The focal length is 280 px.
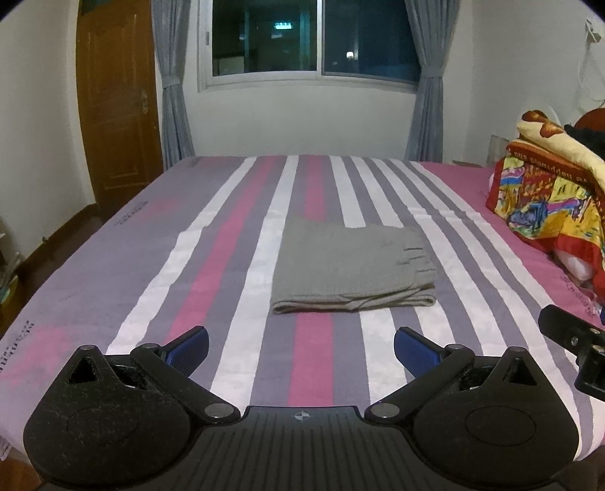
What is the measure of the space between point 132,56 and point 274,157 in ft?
5.570

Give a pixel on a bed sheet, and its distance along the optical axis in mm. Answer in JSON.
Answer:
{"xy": [227, 242], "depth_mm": 639}

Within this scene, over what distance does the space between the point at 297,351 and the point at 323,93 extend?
78.05 inches

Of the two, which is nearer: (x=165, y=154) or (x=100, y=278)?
(x=100, y=278)

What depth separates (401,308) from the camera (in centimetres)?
45.9

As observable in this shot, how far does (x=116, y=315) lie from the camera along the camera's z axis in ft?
1.377

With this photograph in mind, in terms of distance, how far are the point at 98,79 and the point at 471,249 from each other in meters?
2.843

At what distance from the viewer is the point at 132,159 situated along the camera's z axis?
2000 mm

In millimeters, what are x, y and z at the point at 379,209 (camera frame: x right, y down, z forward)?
(226, -152, 801)

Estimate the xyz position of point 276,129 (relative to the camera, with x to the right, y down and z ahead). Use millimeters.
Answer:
(-189, -986, 1948)

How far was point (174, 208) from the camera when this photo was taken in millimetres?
800

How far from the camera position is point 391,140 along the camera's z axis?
1.984 metres

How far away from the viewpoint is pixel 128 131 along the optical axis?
1.863 metres

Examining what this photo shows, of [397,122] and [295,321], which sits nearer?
[295,321]

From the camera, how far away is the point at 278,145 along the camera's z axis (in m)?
2.009

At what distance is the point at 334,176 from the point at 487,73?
1.714 metres

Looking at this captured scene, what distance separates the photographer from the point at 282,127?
1941 millimetres

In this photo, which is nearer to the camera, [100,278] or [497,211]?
[100,278]
